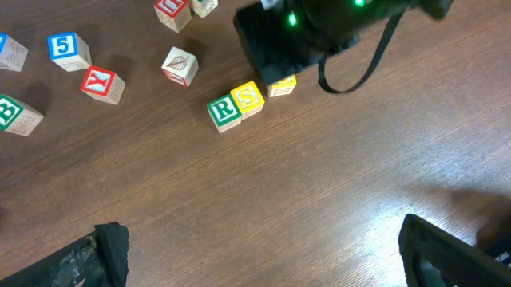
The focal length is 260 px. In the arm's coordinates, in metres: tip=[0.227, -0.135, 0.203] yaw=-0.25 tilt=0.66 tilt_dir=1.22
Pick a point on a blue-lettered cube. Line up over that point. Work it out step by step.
Blue-lettered cube: at (68, 48)
Going straight down, the gripper lands at: (240, 209)
Gap right in the picture ≈ -0.199 m
Gap up in the picture ≈ 0.176 m
Picture right, in the arm's axes = (cos(yaw), sin(yaw)) = (cos(-0.25), sin(-0.25)) = (0.969, -0.247)
Picture up, in the arm's axes = (-sin(yaw), cos(yaw)) = (0.247, 0.969)
Move = gap right × picture right + gap up × picture up = -0.199 × (0.969, -0.247) + 0.176 × (0.247, 0.969) = (-0.149, 0.220) m
Goal = tip + move = (0.227, -0.135) + (-0.149, 0.220) = (0.078, 0.085) m
Length of the move = √((-0.149)² + 0.220²) = 0.266 m
Lined up before the move (within 0.02 m)? 0.266 ≥ 0.02, so no
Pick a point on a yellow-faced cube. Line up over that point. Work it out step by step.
Yellow-faced cube: at (249, 100)
Going straight down, the gripper lands at: (240, 209)
Gap right in the picture ≈ 0.007 m
Gap up in the picture ≈ 0.123 m
Picture right, in the arm's axes = (cos(yaw), sin(yaw)) = (cos(-0.25), sin(-0.25)) = (0.969, -0.247)
Picture up, in the arm's axes = (-sin(yaw), cos(yaw)) = (0.247, 0.969)
Move = gap right × picture right + gap up × picture up = 0.007 × (0.969, -0.247) + 0.123 × (0.247, 0.969) = (0.037, 0.117) m
Goal = tip + move = (0.227, -0.135) + (0.037, 0.117) = (0.264, -0.018) m
Length of the move = √(0.037² + 0.117²) = 0.123 m
Lined up before the move (within 0.02 m)? 0.123 ≥ 0.02, so no
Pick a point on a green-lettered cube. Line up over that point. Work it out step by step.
Green-lettered cube: at (222, 108)
Going straight down, the gripper lands at: (240, 209)
Gap right in the picture ≈ -0.023 m
Gap up in the picture ≈ 0.110 m
Picture right, in the arm's axes = (cos(yaw), sin(yaw)) = (cos(-0.25), sin(-0.25)) = (0.969, -0.247)
Picture up, in the arm's axes = (-sin(yaw), cos(yaw)) = (0.247, 0.969)
Move = gap right × picture right + gap up × picture up = -0.023 × (0.969, -0.247) + 0.110 × (0.247, 0.969) = (0.005, 0.112) m
Goal = tip + move = (0.227, -0.135) + (0.005, 0.112) = (0.232, -0.023) m
Length of the move = √(0.005² + 0.112²) = 0.112 m
Lined up before the move (within 0.02 m)? 0.112 ≥ 0.02, so no
